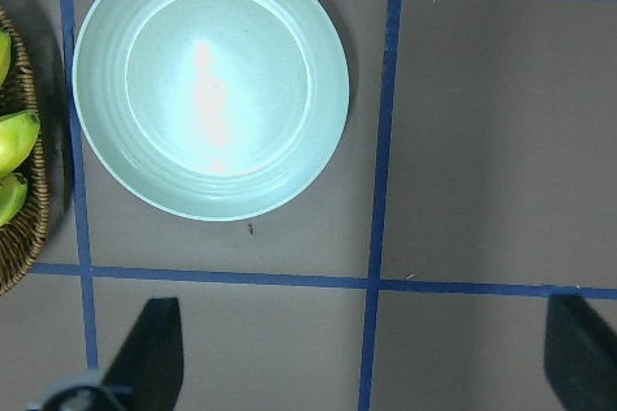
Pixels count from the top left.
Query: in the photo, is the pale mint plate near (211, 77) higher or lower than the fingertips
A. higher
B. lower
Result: A
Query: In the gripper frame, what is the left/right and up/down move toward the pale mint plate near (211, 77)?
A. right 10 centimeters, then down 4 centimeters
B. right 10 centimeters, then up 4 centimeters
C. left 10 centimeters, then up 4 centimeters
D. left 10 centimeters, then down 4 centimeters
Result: C
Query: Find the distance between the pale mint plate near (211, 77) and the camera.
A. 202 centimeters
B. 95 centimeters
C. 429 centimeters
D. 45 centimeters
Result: D
